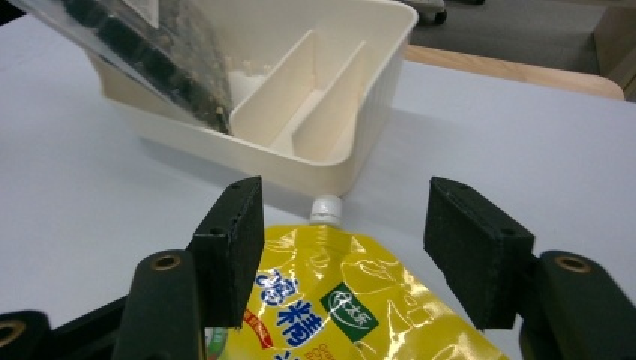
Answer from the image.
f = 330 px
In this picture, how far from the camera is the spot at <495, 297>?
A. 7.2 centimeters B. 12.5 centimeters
A
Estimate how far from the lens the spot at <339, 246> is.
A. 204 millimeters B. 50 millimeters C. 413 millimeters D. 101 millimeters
A
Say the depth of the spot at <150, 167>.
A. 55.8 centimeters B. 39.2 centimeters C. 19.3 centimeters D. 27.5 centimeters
D
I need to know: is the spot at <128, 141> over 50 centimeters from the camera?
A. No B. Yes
A
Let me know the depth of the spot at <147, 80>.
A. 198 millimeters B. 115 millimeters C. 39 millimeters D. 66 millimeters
A
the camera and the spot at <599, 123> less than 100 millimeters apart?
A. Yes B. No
B
